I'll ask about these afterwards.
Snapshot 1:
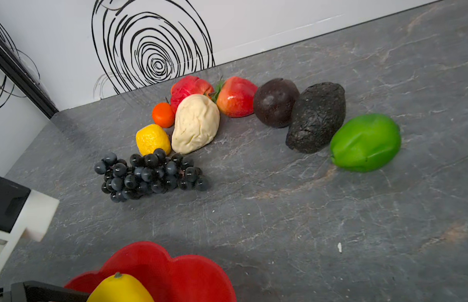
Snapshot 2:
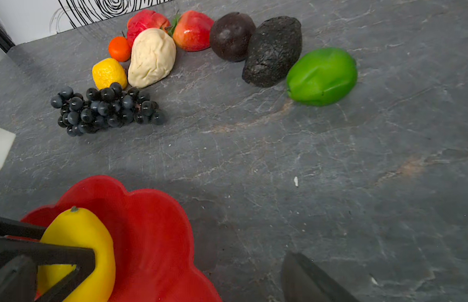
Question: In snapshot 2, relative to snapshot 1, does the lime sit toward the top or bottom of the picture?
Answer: Top

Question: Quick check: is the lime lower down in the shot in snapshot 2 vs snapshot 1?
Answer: No

